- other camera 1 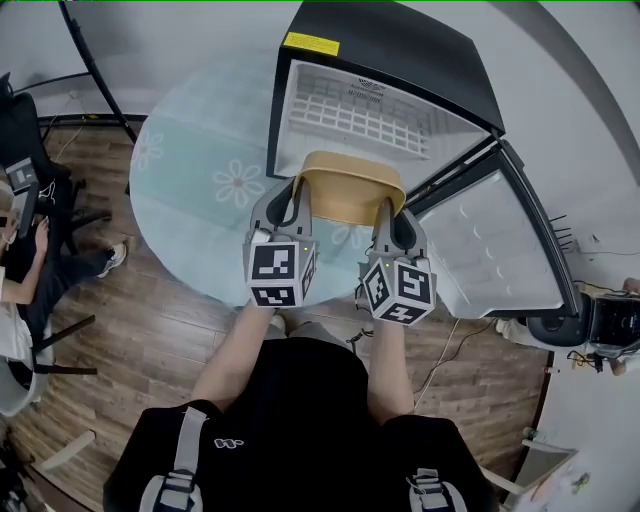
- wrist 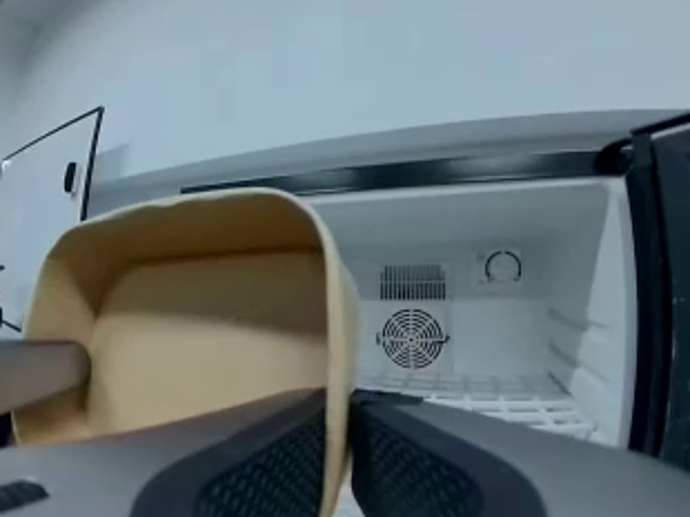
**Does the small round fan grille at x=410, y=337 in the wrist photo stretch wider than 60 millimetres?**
Yes

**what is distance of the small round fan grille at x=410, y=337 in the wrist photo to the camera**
439 millimetres

